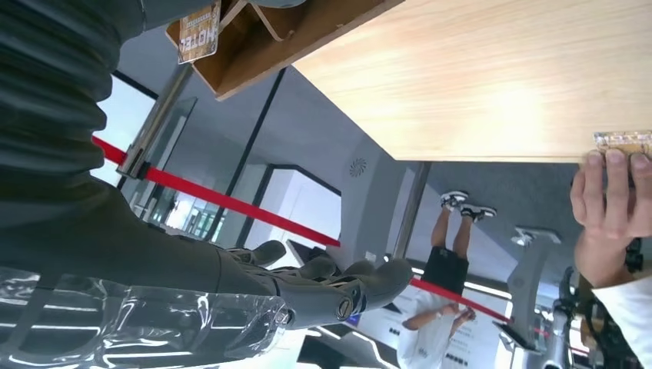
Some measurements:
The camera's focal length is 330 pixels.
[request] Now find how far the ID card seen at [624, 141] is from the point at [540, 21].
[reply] 184 millimetres
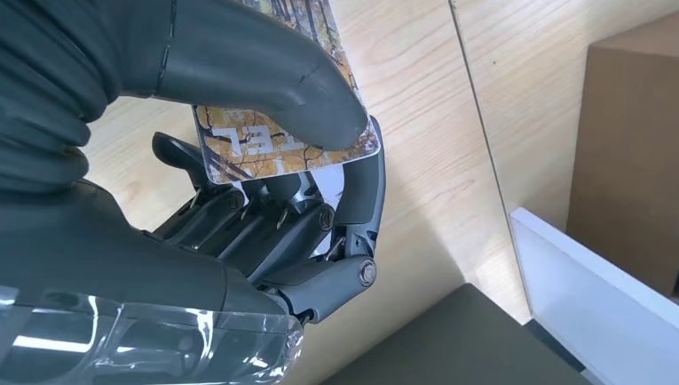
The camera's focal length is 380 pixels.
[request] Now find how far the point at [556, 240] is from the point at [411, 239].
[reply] 100 millimetres
